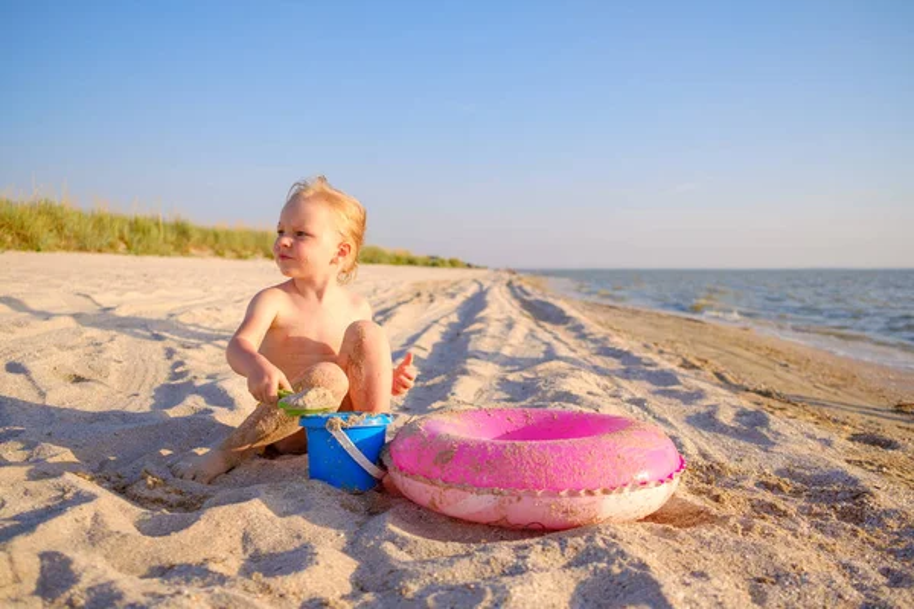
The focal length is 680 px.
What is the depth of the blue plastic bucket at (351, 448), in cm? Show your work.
Edge pixels: (299, 420), (392, 420)
Real span: about 32.4 cm
Span in pixels = 392 - 299 = 93 px
Distance from the camera = focal length * real span / span in pixels = 680 * 32.4 / 93 = 236.9 cm
